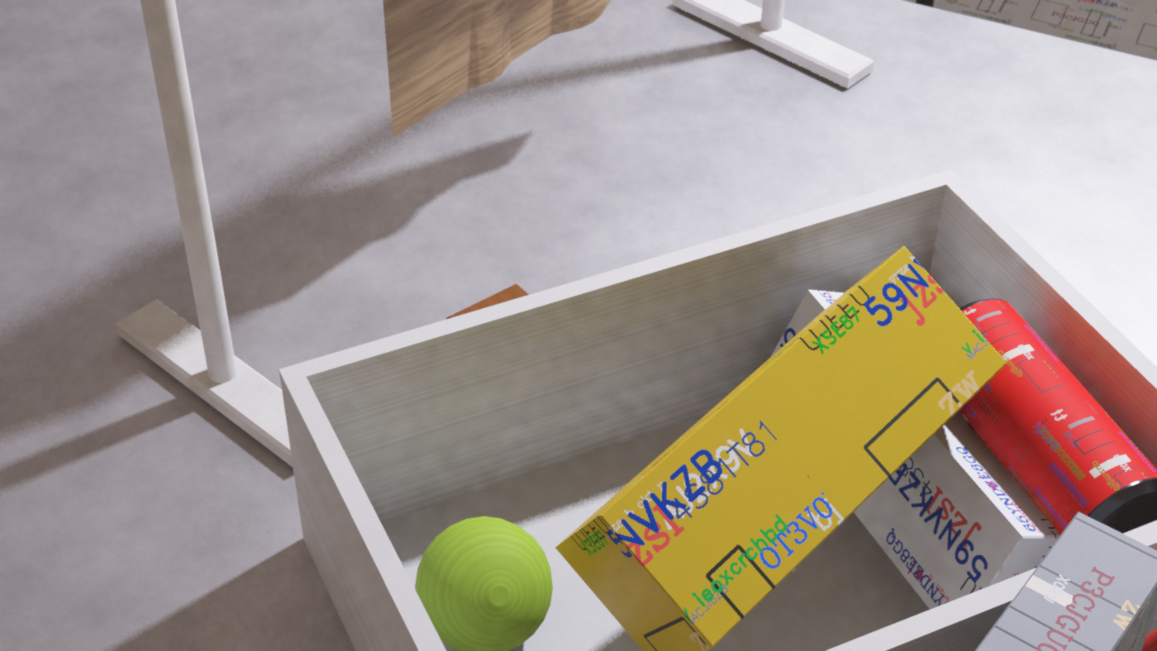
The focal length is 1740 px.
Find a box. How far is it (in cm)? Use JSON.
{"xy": [782, 460], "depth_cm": 75.0}
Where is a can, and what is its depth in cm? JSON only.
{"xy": [1055, 431], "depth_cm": 80.1}
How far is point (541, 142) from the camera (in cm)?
116.0
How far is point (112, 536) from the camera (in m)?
0.898
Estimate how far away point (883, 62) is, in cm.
123.7
